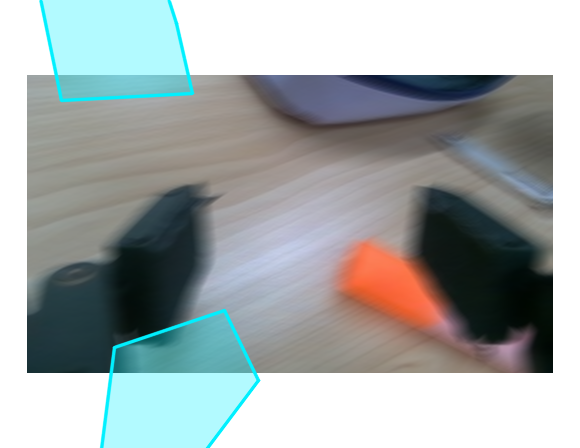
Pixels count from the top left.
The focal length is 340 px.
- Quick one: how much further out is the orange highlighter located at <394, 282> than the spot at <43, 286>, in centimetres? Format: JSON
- {"value_cm": 7.1}
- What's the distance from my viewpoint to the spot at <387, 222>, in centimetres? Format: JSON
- {"value_cm": 17.7}
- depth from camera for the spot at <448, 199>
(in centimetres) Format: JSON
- {"value_cm": 9.1}
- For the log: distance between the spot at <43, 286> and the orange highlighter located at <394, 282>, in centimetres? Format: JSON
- {"value_cm": 11.7}
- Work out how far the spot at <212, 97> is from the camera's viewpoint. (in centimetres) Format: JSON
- {"value_cm": 18.9}
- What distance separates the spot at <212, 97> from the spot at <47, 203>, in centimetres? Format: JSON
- {"value_cm": 10.2}
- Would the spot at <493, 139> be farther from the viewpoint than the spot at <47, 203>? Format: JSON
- {"value": true}
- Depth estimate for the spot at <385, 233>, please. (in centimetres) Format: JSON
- {"value_cm": 17.3}
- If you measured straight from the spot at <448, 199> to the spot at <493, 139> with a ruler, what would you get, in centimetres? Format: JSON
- {"value_cm": 21.6}
